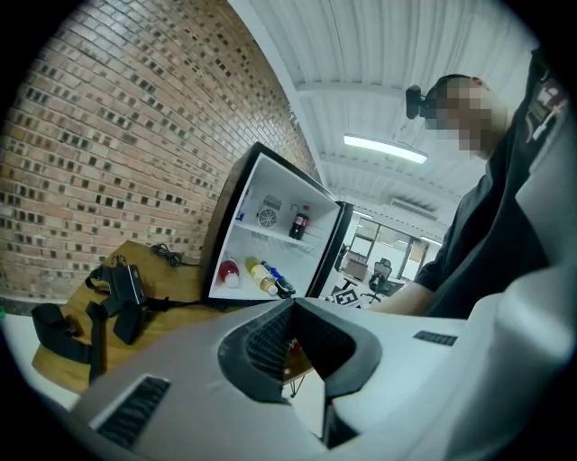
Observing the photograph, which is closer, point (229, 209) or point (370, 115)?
point (229, 209)

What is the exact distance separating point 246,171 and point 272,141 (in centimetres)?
139.9

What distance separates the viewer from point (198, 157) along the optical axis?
0.808 m

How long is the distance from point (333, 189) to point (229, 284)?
14.393ft

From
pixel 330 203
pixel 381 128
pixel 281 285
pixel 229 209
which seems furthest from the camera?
pixel 381 128

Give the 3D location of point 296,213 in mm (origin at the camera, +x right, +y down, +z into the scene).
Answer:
(32, -77, 662)

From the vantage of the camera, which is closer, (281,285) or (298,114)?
(281,285)

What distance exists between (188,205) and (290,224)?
81.2cm

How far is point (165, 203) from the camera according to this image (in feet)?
2.378

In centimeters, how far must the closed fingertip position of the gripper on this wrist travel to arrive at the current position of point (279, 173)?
37.4

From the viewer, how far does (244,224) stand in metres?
0.418

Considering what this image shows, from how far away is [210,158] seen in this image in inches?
35.09

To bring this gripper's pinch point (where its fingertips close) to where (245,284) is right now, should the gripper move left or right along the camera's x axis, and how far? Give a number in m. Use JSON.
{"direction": "left", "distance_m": 0.163}

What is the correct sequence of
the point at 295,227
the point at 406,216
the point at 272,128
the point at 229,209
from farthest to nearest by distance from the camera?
1. the point at 406,216
2. the point at 272,128
3. the point at 295,227
4. the point at 229,209

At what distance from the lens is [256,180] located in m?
0.523

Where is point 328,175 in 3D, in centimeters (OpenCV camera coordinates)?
(109.1, -152.7, 358.3)

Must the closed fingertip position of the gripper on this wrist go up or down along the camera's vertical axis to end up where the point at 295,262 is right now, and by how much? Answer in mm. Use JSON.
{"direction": "down", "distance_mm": 103}

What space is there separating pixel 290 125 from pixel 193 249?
1.862m

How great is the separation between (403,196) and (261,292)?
3.985 m

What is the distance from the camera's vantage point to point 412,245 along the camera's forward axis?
355.7cm

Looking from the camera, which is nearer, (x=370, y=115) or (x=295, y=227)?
(x=295, y=227)

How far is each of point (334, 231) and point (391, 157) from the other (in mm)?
2585

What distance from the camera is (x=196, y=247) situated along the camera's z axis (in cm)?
105.1

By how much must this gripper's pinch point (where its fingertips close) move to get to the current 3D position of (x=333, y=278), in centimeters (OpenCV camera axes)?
(18.9, 17.1, 47.1)

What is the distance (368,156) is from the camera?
2.306 metres

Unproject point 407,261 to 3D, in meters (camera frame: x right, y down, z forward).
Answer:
(3.782, 1.040, 3.523)

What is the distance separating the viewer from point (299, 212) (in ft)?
2.014
